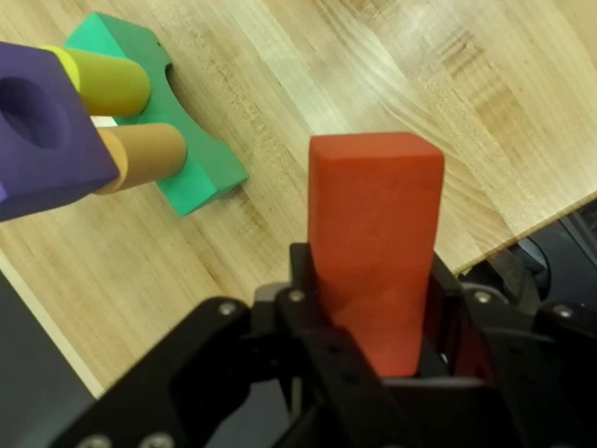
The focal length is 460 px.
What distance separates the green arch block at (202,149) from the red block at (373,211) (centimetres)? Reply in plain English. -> The direct distance between the green arch block at (202,149) and the red block at (373,211) works out to 22.8 cm.
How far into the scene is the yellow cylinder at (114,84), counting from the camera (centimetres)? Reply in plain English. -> Looking through the camera, the yellow cylinder at (114,84) is about 27.5 cm away.
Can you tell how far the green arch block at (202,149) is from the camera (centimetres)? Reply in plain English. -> The green arch block at (202,149) is at a depth of 33.7 cm.
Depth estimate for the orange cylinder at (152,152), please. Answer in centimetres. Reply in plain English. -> The camera sees the orange cylinder at (152,152) at a depth of 27.3 cm.
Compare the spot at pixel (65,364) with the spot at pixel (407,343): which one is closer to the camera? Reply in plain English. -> Of the spot at pixel (65,364) and the spot at pixel (407,343), the one in front from the camera's view is the spot at pixel (407,343).
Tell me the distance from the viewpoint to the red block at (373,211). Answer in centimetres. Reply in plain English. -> The estimated depth of the red block at (373,211) from the camera is 13.7 cm.
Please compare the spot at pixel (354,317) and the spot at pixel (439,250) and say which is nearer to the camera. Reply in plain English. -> In the depth comparison of the spot at pixel (354,317) and the spot at pixel (439,250), the closer one is the spot at pixel (354,317).
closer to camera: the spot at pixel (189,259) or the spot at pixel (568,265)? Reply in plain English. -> Checking the spot at pixel (189,259) against the spot at pixel (568,265), the one with less depth is the spot at pixel (189,259).
